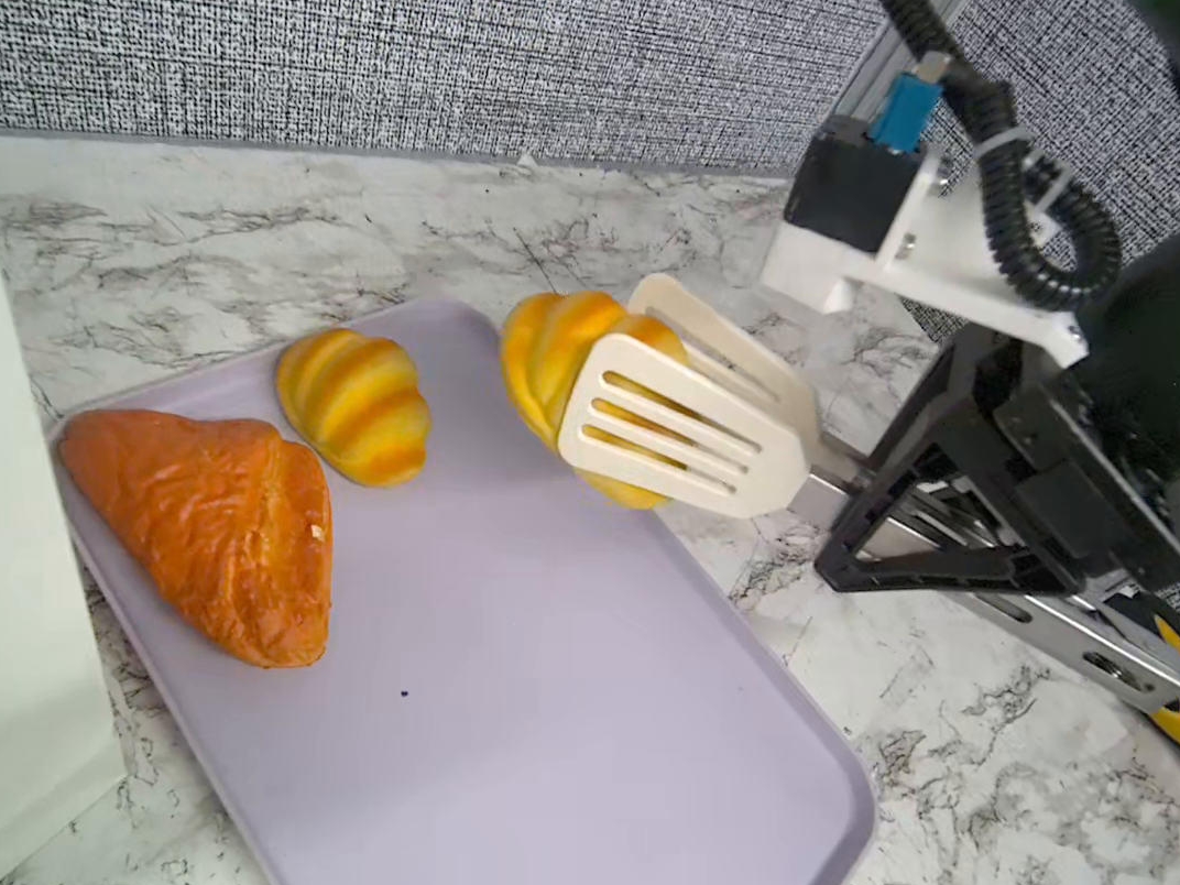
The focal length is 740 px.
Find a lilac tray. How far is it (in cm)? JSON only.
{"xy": [557, 805], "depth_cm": 33.4}
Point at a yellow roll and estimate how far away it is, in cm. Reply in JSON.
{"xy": [541, 348], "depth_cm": 28.6}
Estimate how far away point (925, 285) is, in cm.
21.6
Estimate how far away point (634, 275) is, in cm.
58.5
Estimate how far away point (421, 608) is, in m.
0.36
